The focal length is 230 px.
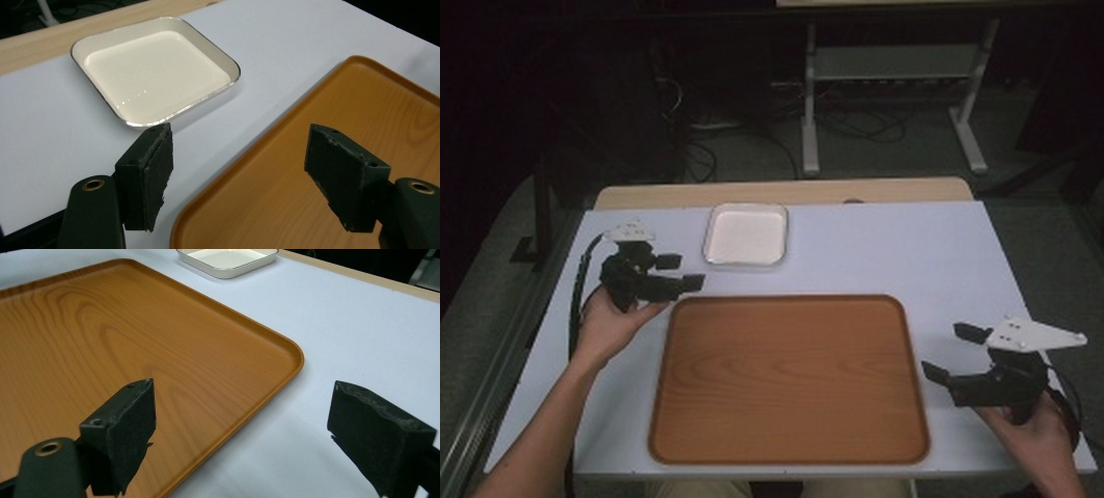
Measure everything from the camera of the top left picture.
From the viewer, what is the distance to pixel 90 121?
219 millimetres

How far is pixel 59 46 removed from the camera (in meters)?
0.308

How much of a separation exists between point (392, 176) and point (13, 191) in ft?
1.120

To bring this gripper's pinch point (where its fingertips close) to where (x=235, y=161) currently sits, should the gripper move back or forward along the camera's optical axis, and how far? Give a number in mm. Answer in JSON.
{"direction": "forward", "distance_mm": 89}

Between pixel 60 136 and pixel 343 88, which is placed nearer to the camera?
pixel 60 136

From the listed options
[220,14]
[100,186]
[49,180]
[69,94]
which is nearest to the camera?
[100,186]

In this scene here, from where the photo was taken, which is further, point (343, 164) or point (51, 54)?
point (51, 54)

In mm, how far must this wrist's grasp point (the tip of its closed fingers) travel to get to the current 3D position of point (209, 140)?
117

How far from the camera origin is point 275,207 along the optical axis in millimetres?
192

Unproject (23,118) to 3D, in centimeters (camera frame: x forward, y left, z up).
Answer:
(20.9, 18.4, 0.6)

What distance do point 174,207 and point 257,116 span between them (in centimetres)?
13.4

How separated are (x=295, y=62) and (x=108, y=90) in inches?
10.04

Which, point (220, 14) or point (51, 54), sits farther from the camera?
point (220, 14)

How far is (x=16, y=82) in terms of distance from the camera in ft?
0.754

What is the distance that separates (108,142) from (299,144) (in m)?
0.189

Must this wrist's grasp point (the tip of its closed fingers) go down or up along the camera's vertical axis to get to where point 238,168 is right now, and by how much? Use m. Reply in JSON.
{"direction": "down", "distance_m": 0.033}

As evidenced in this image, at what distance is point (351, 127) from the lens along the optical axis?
26.4 centimetres

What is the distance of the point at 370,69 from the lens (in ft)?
1.125

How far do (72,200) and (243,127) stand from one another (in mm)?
197

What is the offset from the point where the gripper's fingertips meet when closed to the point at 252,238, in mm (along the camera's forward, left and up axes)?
(61, -16, -81)

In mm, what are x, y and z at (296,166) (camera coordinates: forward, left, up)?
(219, -74, -41)

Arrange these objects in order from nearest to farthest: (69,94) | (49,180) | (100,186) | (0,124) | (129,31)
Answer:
(100,186), (49,180), (0,124), (69,94), (129,31)

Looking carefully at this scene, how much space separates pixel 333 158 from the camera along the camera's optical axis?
0.262 ft

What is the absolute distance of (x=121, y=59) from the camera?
0.275 meters

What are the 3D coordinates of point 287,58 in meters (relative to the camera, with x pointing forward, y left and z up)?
(0.336, -0.101, 0.099)

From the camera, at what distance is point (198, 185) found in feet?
0.655

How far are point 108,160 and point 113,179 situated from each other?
0.481 ft
